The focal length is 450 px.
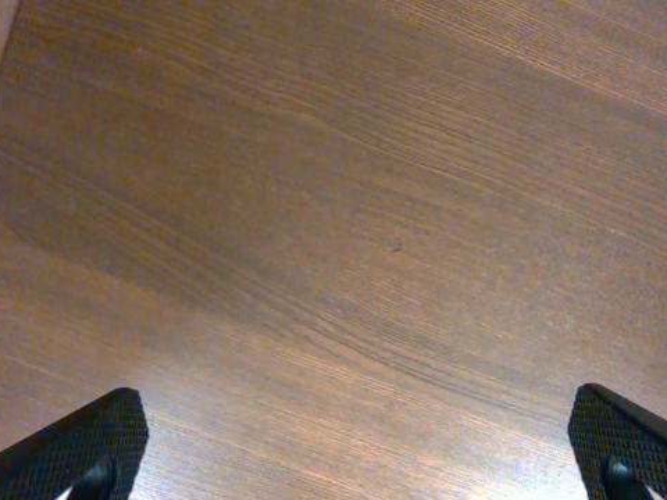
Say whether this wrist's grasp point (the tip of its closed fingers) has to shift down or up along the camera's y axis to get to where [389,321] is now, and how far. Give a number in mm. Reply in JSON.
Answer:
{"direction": "down", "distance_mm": 24}

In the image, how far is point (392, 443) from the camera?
0.369 metres

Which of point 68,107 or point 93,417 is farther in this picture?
point 68,107

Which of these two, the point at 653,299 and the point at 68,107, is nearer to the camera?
the point at 653,299

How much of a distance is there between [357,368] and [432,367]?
61 mm

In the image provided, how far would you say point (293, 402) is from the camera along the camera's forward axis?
0.375m

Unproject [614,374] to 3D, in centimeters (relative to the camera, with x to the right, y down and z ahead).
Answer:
(23.0, 10.2, 35.2)

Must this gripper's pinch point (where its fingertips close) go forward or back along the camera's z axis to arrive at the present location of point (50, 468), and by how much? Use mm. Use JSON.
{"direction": "back", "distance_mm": 25}

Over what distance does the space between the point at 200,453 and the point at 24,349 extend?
0.173 metres

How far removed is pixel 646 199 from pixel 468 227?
14.6 centimetres

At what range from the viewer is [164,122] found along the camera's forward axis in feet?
1.240

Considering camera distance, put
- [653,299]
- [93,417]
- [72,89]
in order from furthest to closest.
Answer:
1. [72,89]
2. [653,299]
3. [93,417]

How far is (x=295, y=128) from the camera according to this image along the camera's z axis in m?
0.369

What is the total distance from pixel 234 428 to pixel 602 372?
1.008ft

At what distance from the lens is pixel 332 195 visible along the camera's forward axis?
36.8 centimetres

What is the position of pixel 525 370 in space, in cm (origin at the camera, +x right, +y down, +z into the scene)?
(15.7, 9.8, 35.8)

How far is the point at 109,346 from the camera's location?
387mm

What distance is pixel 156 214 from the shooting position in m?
0.381

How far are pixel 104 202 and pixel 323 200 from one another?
0.594ft

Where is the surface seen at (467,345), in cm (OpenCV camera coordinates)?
(11.0, 7.8, 36.2)

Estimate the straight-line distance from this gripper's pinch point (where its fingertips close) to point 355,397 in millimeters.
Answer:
290

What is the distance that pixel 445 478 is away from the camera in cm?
36.6

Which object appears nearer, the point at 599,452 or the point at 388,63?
the point at 599,452

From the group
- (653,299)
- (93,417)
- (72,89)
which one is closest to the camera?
(93,417)

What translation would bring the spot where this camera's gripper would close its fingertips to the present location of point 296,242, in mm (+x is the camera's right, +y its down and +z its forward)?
(-35, -40, 277)

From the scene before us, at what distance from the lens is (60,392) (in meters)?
0.392

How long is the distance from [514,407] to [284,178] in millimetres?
266
